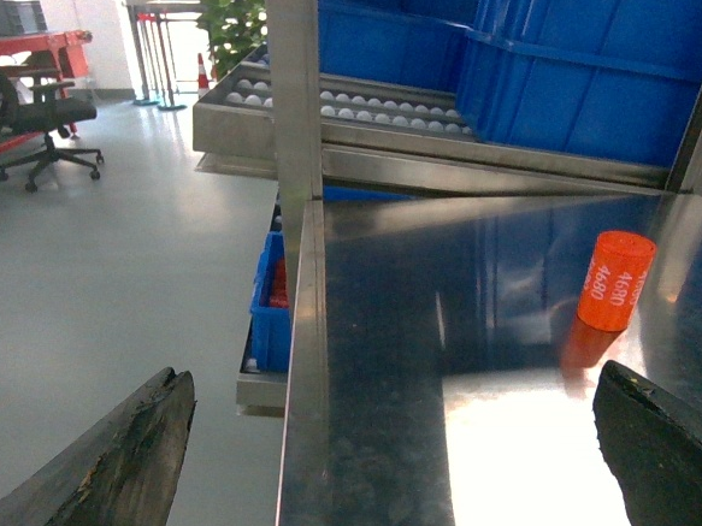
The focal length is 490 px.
Of the spot at (172, 437) and the spot at (475, 139), the one sitting further away is the spot at (475, 139).
The depth of the spot at (689, 170) is 75.6 centimetres.
The image puts the spot at (295, 61) at a depth of 63.3 centimetres.
The z-distance from the camera to the spot at (428, 22) is 116.0 centimetres.
The spot at (372, 390) and the spot at (261, 159) differ in depth, and the closer of them is the spot at (372, 390).
